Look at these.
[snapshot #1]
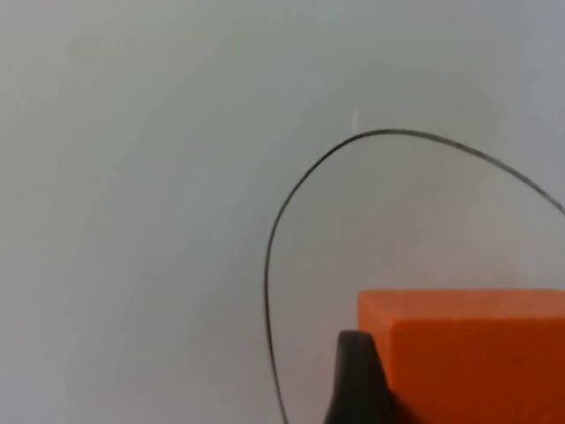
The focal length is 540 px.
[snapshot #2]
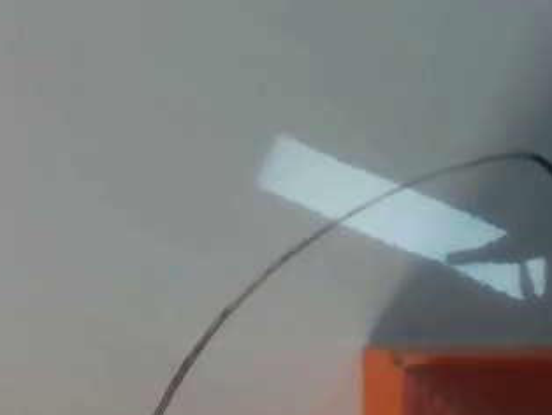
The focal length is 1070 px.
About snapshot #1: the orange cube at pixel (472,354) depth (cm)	9.9
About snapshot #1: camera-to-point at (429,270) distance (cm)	14.9
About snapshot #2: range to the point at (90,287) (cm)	19.4
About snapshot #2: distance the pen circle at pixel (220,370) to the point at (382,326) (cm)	3.1
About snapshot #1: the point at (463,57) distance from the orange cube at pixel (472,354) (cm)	9.1
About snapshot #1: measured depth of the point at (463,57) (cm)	15.3
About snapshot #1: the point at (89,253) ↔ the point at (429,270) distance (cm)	9.7
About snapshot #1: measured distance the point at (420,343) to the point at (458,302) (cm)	2.6
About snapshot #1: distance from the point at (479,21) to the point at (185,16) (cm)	8.4
